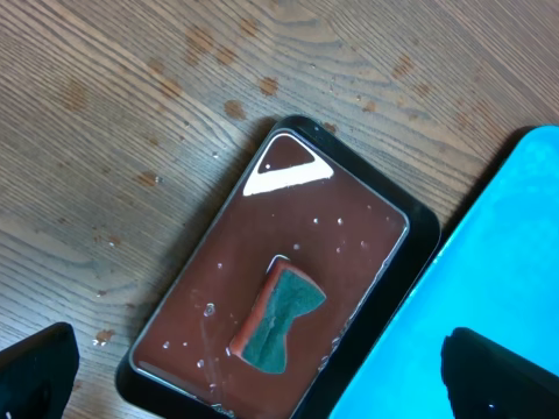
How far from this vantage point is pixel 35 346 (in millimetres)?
76

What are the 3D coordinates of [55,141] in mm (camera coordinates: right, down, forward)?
(-179, -54, 292)

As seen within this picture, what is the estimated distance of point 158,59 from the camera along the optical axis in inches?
12.08

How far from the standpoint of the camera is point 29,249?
0.294 m

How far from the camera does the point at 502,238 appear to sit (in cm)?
41.9

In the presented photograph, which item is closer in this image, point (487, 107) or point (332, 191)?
point (332, 191)

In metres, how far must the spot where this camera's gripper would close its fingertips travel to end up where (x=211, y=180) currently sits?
0.248

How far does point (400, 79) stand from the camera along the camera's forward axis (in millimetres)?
369

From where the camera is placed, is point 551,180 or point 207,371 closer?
point 207,371

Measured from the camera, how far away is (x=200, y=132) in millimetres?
323

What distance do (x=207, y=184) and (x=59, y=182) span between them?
0.391 feet

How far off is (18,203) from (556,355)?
58.8 cm

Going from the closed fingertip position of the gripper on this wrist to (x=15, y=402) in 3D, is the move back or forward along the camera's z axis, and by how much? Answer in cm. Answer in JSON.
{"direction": "back", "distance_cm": 2.4}

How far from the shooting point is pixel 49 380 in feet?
0.265

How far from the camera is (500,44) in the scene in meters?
0.395

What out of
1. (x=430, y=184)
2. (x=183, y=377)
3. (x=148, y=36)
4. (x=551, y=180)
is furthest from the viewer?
(x=551, y=180)

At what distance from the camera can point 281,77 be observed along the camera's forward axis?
337mm

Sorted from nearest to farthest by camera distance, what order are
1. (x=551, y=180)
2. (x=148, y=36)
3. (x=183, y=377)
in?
(x=148, y=36) < (x=183, y=377) < (x=551, y=180)

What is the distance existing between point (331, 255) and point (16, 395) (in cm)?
31.2

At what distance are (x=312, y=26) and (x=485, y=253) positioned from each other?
0.294 meters

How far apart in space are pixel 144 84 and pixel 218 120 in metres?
0.066

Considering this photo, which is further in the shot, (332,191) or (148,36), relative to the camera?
(332,191)

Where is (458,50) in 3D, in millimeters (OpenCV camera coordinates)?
(177, -158, 383)

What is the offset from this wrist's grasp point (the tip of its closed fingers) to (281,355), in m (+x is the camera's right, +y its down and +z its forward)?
(0.007, 0.104, 0.261)

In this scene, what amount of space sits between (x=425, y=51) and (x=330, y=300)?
10.22 inches

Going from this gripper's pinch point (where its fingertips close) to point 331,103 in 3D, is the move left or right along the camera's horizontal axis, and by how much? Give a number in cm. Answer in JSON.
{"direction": "right", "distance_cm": 5.3}

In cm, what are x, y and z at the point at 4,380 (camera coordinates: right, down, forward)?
(-5.1, 3.1, 6.7)
